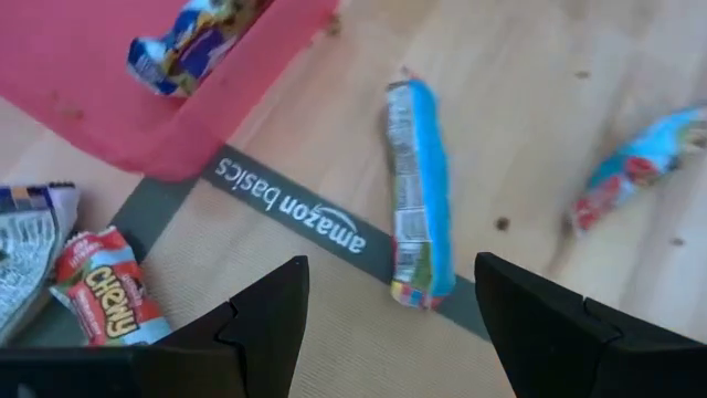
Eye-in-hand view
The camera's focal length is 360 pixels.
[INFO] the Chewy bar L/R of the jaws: Left.
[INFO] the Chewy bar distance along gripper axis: 3.8 centimetres.
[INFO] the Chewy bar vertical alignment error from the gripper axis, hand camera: Down by 3.6 centimetres.
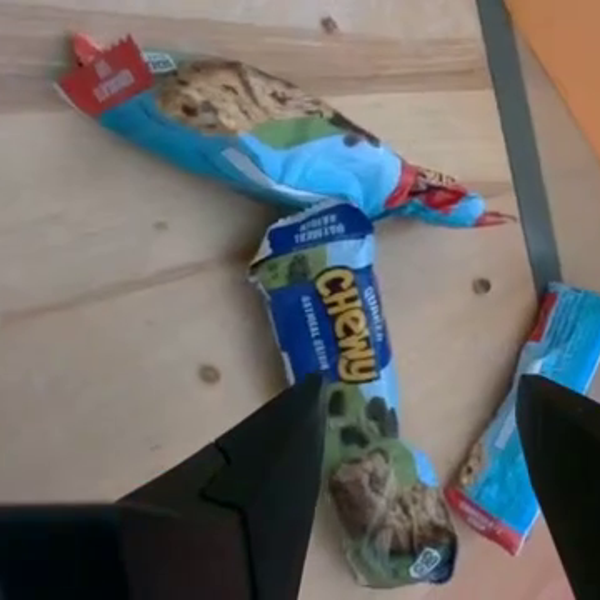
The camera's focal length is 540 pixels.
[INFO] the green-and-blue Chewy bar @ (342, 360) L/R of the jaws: Left.
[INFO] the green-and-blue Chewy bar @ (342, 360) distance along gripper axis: 4.2 centimetres.
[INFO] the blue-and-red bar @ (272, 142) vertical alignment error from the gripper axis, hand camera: Up by 4.6 centimetres.
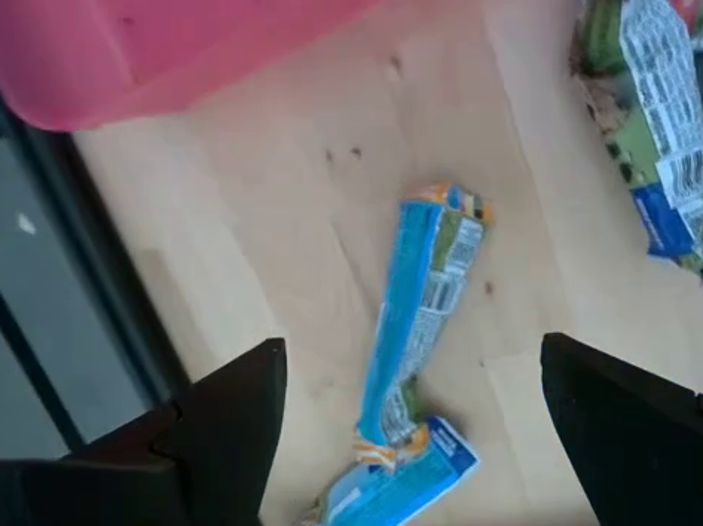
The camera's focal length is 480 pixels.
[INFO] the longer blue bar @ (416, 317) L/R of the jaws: Right.
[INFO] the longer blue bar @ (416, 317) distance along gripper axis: 9.5 centimetres.
